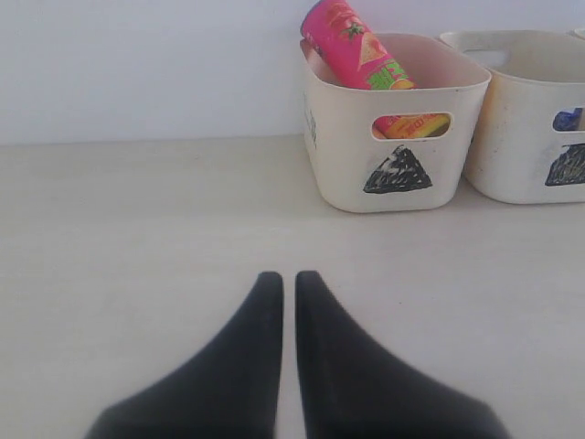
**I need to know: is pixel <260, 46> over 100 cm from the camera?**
nope

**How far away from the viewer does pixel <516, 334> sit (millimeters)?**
approx. 344 mm

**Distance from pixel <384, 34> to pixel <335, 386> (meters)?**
approx. 0.610 m

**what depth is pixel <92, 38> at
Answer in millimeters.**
approx. 586 mm

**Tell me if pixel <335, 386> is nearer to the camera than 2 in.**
nope

